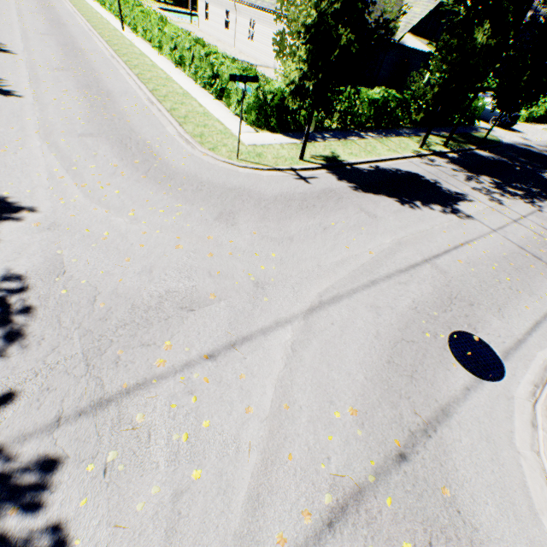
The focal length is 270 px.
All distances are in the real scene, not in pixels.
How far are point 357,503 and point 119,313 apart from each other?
4.62 m

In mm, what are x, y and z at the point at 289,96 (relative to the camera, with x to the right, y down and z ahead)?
(541, -6064, 9352)

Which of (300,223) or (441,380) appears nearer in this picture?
(441,380)

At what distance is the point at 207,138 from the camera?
1053 cm

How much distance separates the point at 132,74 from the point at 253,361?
1715 cm

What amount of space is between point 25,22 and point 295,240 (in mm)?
26829

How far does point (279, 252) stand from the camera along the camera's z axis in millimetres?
6719

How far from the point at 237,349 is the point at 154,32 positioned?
24895mm

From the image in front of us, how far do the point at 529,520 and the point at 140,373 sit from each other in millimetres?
5856

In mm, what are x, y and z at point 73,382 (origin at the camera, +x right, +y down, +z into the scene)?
(-2887, 1570, 3939)

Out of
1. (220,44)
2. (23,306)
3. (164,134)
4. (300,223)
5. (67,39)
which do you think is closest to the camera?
(23,306)

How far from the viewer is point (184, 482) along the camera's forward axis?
11.1 ft

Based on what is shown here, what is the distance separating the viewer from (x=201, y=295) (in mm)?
5410

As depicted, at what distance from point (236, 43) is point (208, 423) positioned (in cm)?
3401

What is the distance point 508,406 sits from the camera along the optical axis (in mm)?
4902

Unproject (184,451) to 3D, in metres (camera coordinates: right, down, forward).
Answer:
(-1.17, 2.34, 3.60)

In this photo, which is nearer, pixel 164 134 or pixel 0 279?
pixel 0 279

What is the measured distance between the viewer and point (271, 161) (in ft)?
33.0

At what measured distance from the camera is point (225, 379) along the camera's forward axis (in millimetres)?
4336

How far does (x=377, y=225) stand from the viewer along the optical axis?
848 cm

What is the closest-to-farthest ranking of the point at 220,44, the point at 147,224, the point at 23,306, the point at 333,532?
the point at 333,532
the point at 23,306
the point at 147,224
the point at 220,44

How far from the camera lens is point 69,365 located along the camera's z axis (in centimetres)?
409
